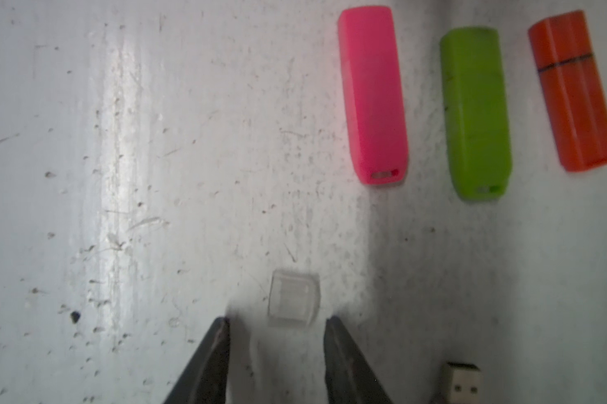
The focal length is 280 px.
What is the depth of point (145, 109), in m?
0.098
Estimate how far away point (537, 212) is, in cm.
10.9
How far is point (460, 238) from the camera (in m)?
0.106
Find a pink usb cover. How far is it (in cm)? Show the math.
Pixel: (366, 32)
Opposite edges: (344, 98), (401, 92)
Apparent span = √((401 − 344)² + (98 − 92)²) = 57 px
Physical span ≈ 2.0 cm
Distance = focal length × physical span ÷ apparent span = 280 × 2.0 ÷ 57 = 9.8 cm
